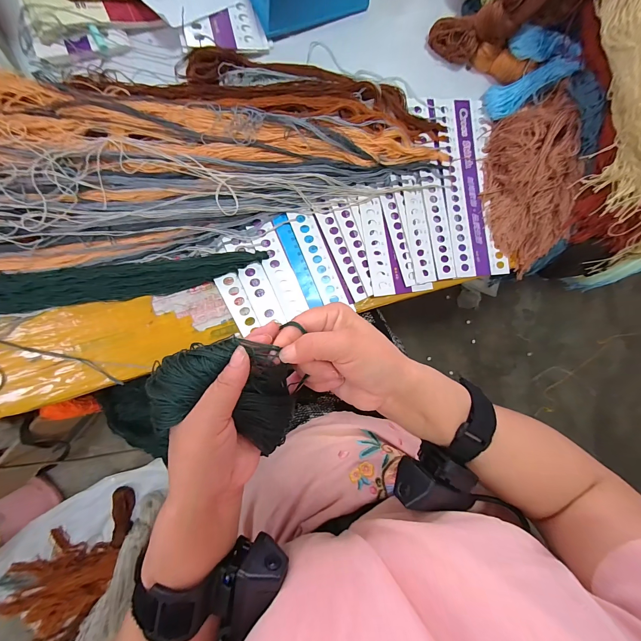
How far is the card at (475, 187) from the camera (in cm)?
40.6
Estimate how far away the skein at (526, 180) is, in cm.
37.5
